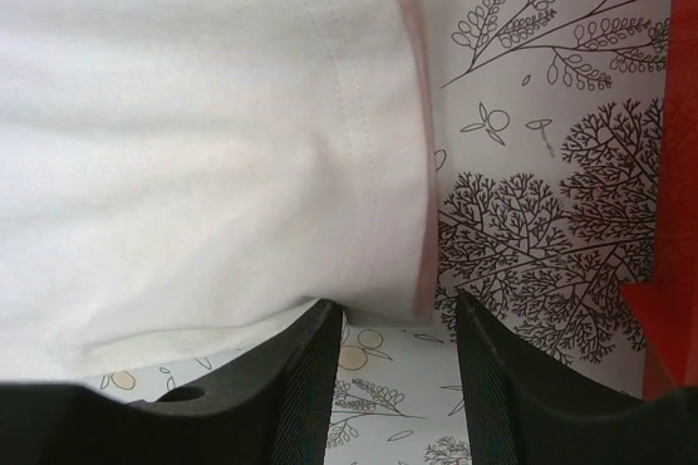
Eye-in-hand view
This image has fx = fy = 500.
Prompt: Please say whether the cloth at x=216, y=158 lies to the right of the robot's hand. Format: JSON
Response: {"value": false}

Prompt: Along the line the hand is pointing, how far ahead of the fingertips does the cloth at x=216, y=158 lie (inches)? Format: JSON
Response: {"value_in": 1.1}

